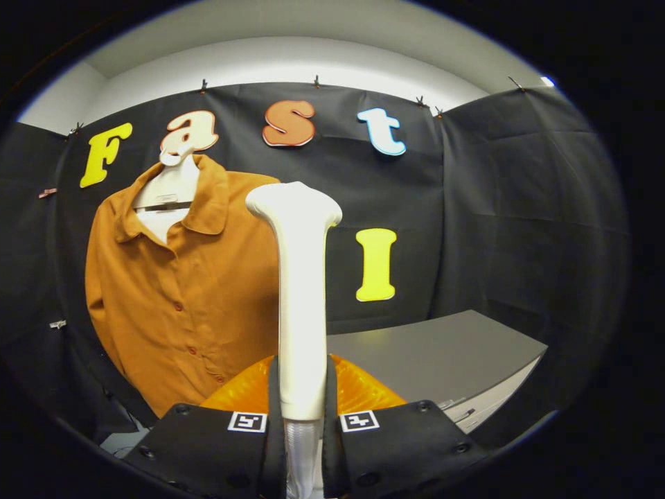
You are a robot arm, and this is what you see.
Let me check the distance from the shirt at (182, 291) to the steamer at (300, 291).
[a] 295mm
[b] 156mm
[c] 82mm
a

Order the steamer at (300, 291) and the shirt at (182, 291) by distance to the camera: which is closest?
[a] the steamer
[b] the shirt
a

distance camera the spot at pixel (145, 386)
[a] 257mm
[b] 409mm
a

